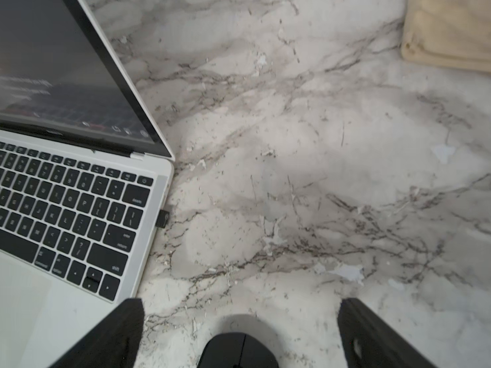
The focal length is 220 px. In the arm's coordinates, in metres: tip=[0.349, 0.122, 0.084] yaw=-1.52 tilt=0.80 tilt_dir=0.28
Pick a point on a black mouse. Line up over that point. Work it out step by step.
Black mouse: at (237, 362)
Where the gripper would land: (259, 293)
Offset right in the picture ≈ -0.014 m
Offset up in the picture ≈ -0.038 m
Picture right, in the arm's axes = (cos(yaw), sin(yaw)) = (cos(-1.52), sin(-1.52)) = (0.051, -0.999)
Picture up, in the arm's axes = (-sin(yaw), cos(yaw)) = (0.999, 0.051)
Move = offset right * picture right + offset up * picture up = -0.014 * (0.051, -0.999) + (-0.038) * (0.999, 0.051) = (-0.039, 0.012) m
New position = tip + move = (0.349, 0.122) + (-0.039, 0.012) = (0.310, 0.134) m
Distance to move = sqrt((-0.039)^2 + 0.012^2) = 0.041 m
Lined up already (within 0.02 m)? 0.041 >= 0.02, so no
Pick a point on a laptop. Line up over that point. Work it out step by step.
Laptop: at (35, 230)
Where the gripper would land: (259, 293)
Offset right in the picture ≈ -0.217 m
Offset up in the picture ≈ 0.046 m
Picture right, in the arm's axes = (cos(yaw), sin(yaw)) = (cos(-1.52), sin(-1.52)) = (0.051, -0.999)
Picture up, in the arm's axes = (-sin(yaw), cos(yaw)) = (0.999, 0.051)
Move = offset right * picture right + offset up * picture up = -0.217 * (0.051, -0.999) + 0.046 * (0.999, 0.051) = (0.035, 0.219) m
New position = tip + move = (0.349, 0.122) + (0.035, 0.219) = (0.384, 0.341) m
Distance to move = sqrt(0.035^2 + 0.219^2) = 0.222 m
Lined up already (within 0.02 m)? 0.222 >= 0.02, so no
